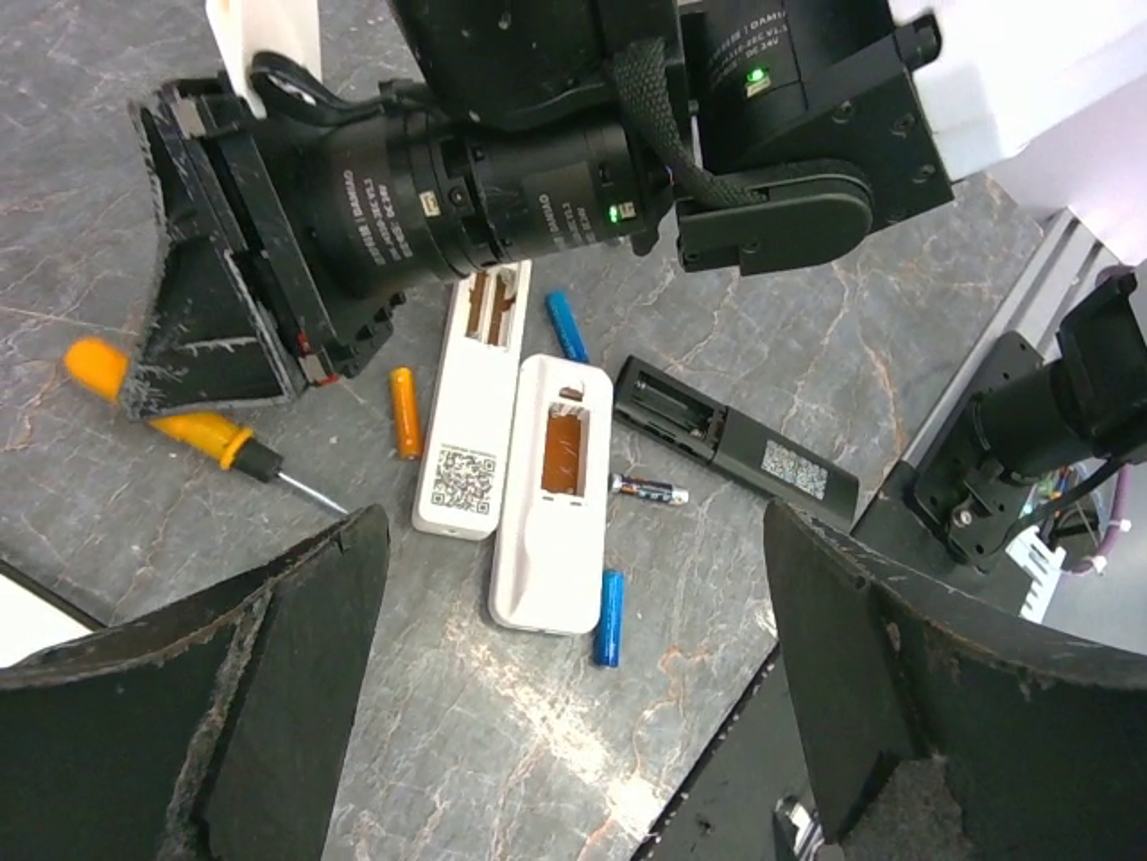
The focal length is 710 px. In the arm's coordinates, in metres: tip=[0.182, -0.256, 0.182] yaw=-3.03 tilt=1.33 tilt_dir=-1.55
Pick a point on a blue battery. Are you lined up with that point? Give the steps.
Blue battery: pixel (606, 641)
Where the gripper would land if lowered straight down: (434, 644)
Gap right in the image: about 0.075 m
Gap up in the image: about 0.005 m
Image right, in the arm's axes = (cos(yaw), sin(yaw)) = (cos(-3.03), sin(-3.03)) = (-0.994, -0.111)
Image up, in the arm's axes = (-sin(yaw), cos(yaw)) = (0.111, -0.994)
Move = gap right * image right + gap up * image up = 0.075 * (-0.994, -0.111) + 0.005 * (0.111, -0.994) = (-0.074, -0.013) m
Target = tip + move = (0.182, -0.256) + (-0.074, -0.013) = (0.108, -0.269) m
Distance to move = sqrt((-0.074)^2 + (-0.013)^2) = 0.075 m
Lined up (within 0.02 m)? 0.075 >= 0.02, so no
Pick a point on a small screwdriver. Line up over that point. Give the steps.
Small screwdriver: pixel (97, 366)
Where the gripper would land if lowered straight down: (434, 644)
Gap right in the image: about -0.142 m
Gap up in the image: about 0.091 m
Image right, in the arm's axes = (cos(yaw), sin(yaw)) = (cos(-3.03), sin(-3.03)) = (-0.994, -0.111)
Image up, in the arm's axes = (-sin(yaw), cos(yaw)) = (0.111, -0.994)
Move = gap right * image right + gap up * image up = -0.142 * (-0.994, -0.111) + 0.091 * (0.111, -0.994) = (0.151, -0.075) m
Target = tip + move = (0.182, -0.256) + (0.151, -0.075) = (0.333, -0.331) m
Distance to move = sqrt(0.151^2 + (-0.075)^2) = 0.169 m
Lined up already (within 0.02 m)? 0.169 >= 0.02, so no
